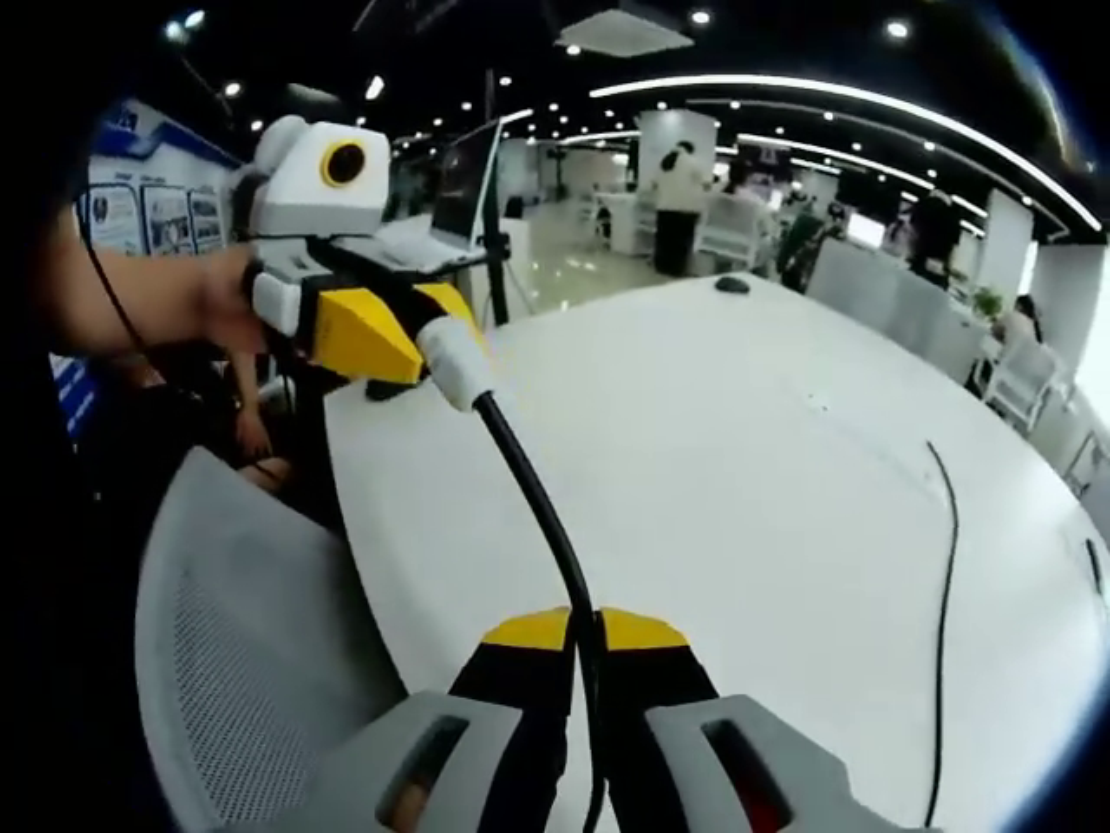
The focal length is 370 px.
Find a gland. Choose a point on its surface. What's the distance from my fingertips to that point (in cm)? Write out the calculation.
Where the fingertips would meet: pixel (581, 599), depth ≈ 12.5 cm
Gland: pixel (453, 363), depth ≈ 10.7 cm
Forward = object depth - fingertip depth = 10.7 - 12.5 = -1.8 cm
Right of the fingertips ≈ -4.0 cm
Down from the fingertips ≈ -8.2 cm
Distance = sqrt(forward^2 + right^2 + down^2) = sqrt((-1.8)^2 + (-4.0)^2 + (-8.2)^2) = 9.3 cm
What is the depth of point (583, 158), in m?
4.447
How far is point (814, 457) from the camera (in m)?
0.377
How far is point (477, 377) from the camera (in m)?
0.107
